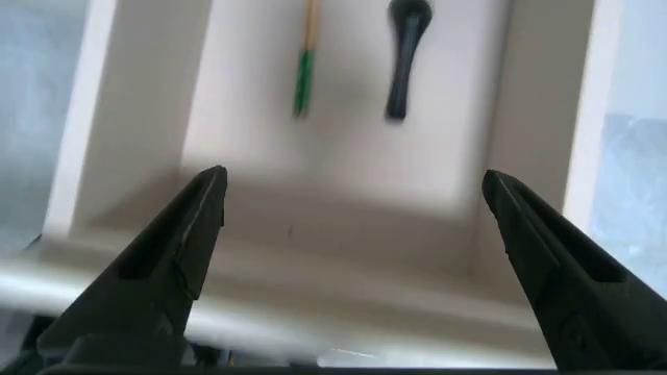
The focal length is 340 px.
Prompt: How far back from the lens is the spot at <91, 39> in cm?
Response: 24.3 cm

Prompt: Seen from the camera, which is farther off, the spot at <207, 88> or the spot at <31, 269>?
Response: the spot at <207, 88>

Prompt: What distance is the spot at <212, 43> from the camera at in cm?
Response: 36.3 cm

